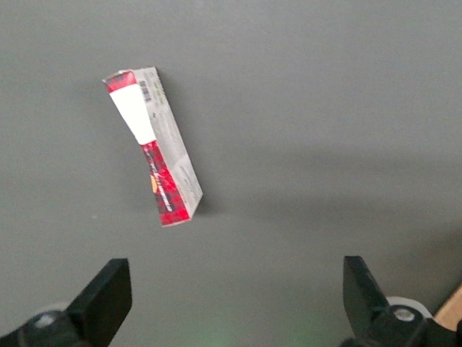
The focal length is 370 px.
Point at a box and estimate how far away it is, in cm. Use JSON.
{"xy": [136, 91], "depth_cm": 46.1}
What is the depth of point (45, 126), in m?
0.571
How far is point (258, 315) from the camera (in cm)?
64.7
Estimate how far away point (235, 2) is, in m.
0.517
